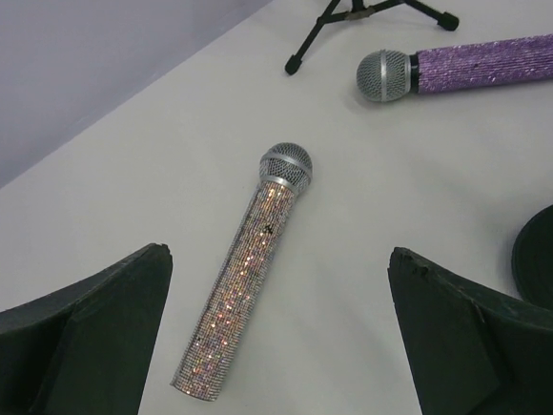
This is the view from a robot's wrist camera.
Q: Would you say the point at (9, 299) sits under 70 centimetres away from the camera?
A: Yes.
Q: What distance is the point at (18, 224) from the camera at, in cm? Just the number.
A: 46.5
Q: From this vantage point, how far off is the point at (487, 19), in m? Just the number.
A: 0.402
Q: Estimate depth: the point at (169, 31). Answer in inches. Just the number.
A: 19.8
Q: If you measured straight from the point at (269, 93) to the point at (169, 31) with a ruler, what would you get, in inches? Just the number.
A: 6.9
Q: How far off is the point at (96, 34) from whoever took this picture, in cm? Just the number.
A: 46.0
